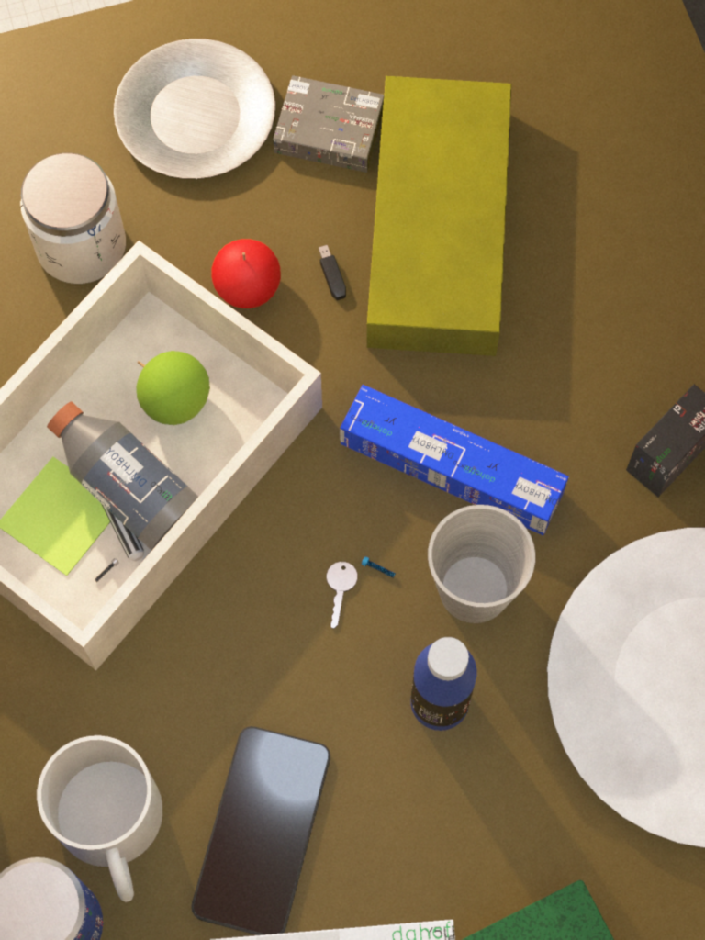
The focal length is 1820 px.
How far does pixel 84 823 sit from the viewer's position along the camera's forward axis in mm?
1457

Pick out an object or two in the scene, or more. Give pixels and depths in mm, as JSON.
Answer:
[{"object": "mug", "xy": [101, 804], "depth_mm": 1463}, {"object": "plate", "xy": [194, 108], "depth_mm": 1689}]

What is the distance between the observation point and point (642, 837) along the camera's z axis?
145.7cm

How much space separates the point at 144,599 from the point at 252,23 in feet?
1.914

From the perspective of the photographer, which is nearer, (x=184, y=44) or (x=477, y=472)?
(x=477, y=472)

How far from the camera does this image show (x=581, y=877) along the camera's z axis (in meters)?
1.446

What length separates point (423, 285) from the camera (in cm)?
157.3

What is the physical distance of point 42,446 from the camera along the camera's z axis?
5.159 feet

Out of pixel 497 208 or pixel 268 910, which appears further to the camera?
pixel 497 208

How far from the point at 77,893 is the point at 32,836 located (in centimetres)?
13.6

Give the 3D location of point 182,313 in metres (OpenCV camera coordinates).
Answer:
(-0.151, -0.138, 1.610)

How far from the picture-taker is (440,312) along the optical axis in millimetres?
1564

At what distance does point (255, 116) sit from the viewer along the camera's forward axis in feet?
5.506

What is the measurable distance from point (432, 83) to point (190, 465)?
413 mm

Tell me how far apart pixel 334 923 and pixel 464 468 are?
385 millimetres

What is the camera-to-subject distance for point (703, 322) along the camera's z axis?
1.616 m

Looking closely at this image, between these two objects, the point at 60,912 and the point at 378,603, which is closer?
the point at 60,912

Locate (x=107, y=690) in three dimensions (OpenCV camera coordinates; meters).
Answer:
(-0.202, 0.182, 1.500)
